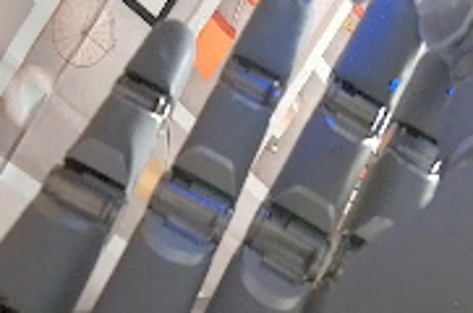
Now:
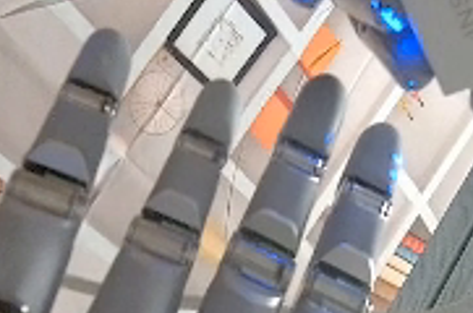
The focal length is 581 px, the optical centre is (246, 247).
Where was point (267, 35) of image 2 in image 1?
out of view
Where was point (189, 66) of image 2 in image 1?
out of view
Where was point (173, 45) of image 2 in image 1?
out of view
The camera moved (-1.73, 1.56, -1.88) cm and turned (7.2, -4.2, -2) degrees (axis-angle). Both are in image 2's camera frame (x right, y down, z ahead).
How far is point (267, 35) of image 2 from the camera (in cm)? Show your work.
In image 1: out of view, so can't triangulate
Estimated depth ≈ 68.3 cm
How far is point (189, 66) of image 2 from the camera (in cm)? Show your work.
In image 1: out of view, so can't triangulate
Estimated depth ≈ 64.4 cm
